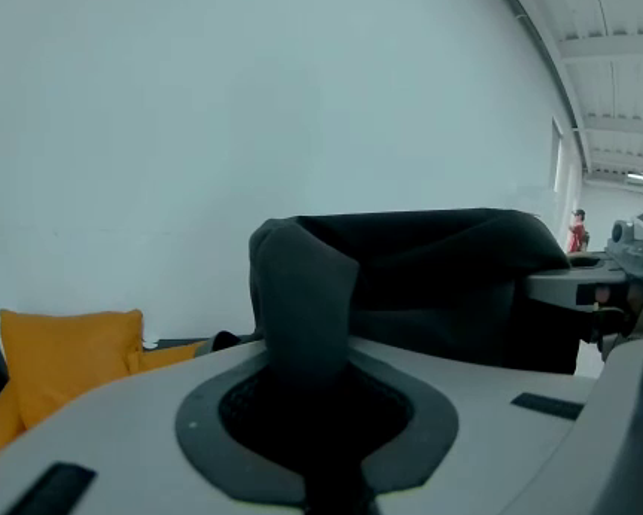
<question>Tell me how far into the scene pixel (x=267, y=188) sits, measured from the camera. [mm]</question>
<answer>513mm</answer>
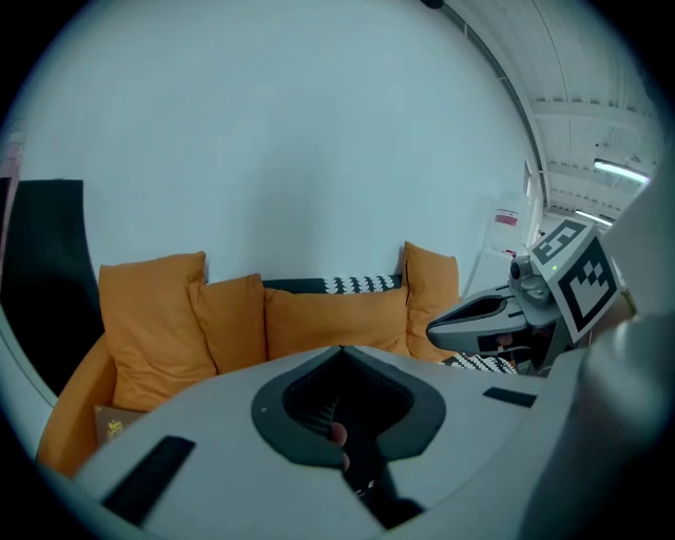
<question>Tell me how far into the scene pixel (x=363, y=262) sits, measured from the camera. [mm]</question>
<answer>627mm</answer>
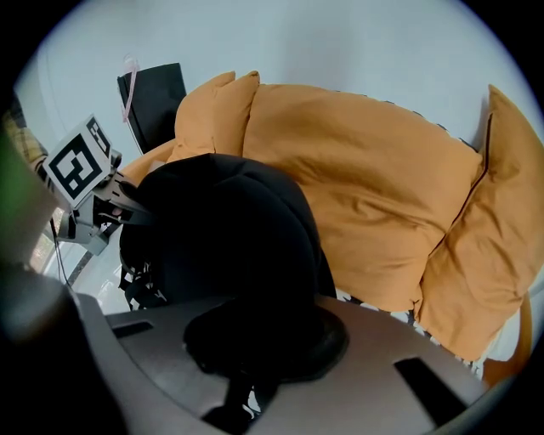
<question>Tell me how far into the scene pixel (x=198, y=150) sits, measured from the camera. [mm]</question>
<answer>408mm</answer>
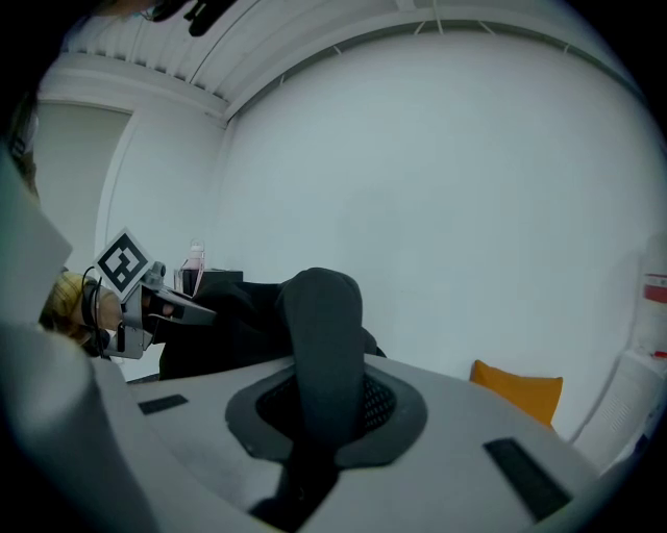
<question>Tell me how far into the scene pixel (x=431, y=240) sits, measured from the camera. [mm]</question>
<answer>465mm</answer>
